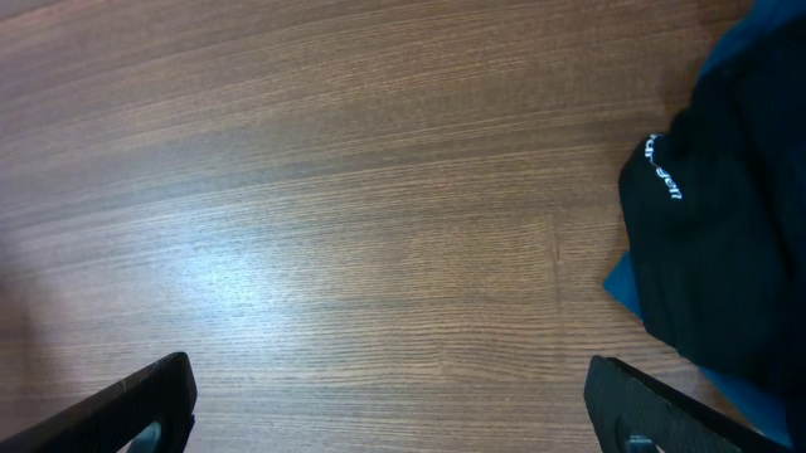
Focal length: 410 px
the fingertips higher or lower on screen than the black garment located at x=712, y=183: lower
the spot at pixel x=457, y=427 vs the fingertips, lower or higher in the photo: lower
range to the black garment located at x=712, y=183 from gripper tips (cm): 21.4
